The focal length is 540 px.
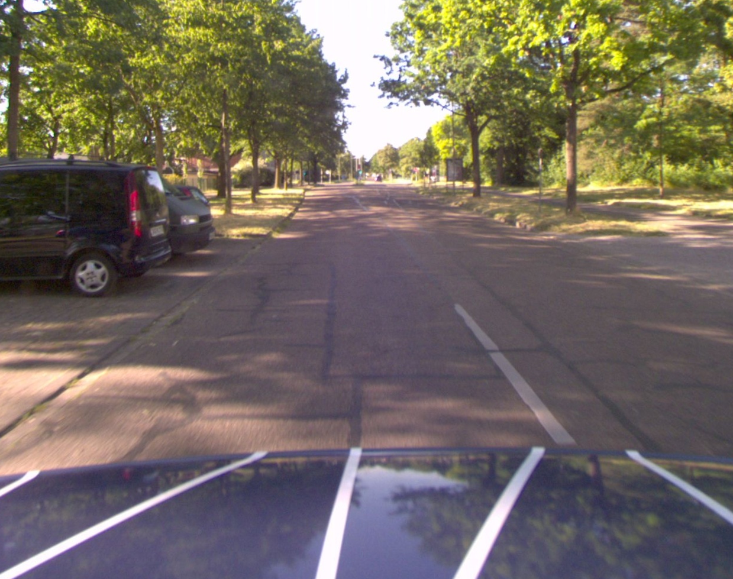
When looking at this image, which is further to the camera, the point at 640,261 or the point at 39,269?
the point at 640,261

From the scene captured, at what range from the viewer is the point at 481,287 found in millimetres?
8661

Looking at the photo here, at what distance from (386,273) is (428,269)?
0.88 metres

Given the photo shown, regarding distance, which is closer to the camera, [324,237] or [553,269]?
[553,269]

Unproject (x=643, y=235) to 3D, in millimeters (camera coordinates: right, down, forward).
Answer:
(7880, -1596, 15465)

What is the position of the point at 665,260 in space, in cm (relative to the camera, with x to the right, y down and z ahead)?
(653, -69, 1197)

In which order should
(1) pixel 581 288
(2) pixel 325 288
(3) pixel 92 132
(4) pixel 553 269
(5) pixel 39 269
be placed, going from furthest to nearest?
(3) pixel 92 132 → (4) pixel 553 269 → (1) pixel 581 288 → (2) pixel 325 288 → (5) pixel 39 269

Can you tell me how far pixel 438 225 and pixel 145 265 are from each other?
44.5ft

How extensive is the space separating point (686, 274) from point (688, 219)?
35.9 ft

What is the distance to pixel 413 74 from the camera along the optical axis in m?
26.8

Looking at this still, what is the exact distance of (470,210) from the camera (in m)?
27.3

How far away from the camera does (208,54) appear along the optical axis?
701 inches

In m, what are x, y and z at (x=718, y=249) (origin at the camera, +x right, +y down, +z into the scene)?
(8.38, -1.01, 13.07)

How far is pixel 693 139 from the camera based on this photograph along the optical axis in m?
25.4

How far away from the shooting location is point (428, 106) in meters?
30.3

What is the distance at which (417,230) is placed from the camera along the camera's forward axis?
17.7 m

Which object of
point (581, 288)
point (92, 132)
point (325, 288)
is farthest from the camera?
point (92, 132)

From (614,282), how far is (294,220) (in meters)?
13.3

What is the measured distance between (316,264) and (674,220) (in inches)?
591

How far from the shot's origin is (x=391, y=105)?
1264 inches

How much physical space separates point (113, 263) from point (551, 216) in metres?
18.0

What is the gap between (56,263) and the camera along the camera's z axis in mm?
7019

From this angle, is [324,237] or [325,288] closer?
[325,288]
